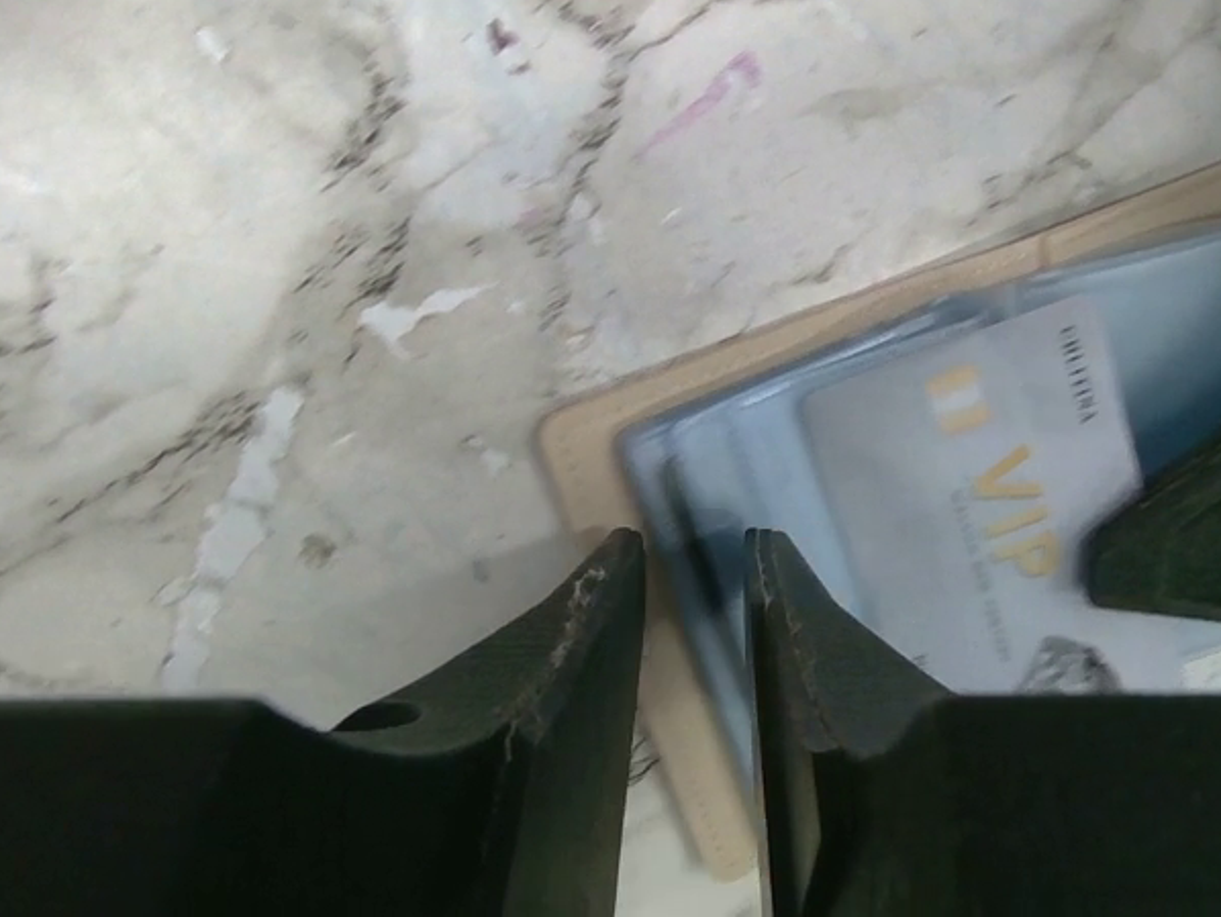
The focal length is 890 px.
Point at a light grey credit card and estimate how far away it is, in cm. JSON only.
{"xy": [970, 438], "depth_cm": 15.7}
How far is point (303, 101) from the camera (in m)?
0.13
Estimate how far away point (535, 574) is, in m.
0.15
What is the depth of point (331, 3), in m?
0.12
